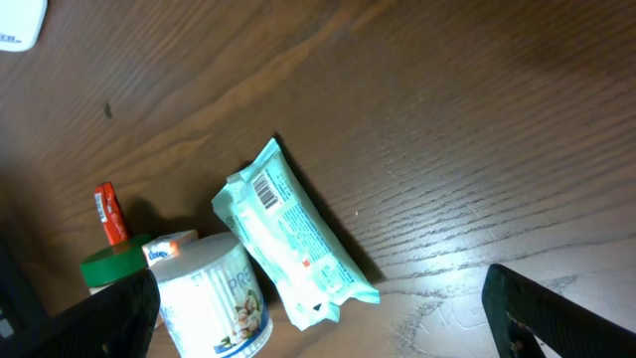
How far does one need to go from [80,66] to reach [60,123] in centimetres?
8.8

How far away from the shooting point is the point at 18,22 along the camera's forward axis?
313 millimetres

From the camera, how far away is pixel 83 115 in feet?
1.107

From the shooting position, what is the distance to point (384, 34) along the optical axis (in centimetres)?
18.4

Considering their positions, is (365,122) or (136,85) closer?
(365,122)

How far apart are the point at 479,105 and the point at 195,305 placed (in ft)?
0.728

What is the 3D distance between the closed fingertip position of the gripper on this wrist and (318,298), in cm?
14.6

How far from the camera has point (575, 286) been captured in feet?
0.577

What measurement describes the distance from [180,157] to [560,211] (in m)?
0.280

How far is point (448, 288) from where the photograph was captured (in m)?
0.209

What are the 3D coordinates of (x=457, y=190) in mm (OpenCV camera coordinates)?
(84, 7, 190)

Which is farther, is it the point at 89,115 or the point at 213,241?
the point at 89,115

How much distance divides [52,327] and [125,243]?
0.310 metres

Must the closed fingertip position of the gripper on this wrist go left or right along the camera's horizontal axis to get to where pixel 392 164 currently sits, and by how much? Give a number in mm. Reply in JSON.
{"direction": "right", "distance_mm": 49}

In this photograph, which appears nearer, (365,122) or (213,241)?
(365,122)

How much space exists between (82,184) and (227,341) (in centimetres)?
27.9

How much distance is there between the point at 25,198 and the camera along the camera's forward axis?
457 mm

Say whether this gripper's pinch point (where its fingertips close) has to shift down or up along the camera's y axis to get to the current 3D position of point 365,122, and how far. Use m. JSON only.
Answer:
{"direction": "up", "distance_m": 0.070}

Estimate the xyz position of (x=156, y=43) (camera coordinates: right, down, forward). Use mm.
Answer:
(-130, -111, 263)

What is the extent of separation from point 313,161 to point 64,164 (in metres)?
0.338

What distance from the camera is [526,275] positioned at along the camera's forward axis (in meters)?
0.186

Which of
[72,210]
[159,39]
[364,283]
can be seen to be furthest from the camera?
[72,210]

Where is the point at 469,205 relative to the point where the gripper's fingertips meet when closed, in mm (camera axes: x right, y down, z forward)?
(91, -19, 94)

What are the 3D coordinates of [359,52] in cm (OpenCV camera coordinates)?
(2.7, -7.5, 19.3)

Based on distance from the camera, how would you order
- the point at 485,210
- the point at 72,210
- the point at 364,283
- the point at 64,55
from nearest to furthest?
the point at 485,210 < the point at 364,283 < the point at 64,55 < the point at 72,210

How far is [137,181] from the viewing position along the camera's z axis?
12.87 inches

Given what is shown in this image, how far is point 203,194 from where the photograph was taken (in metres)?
0.288
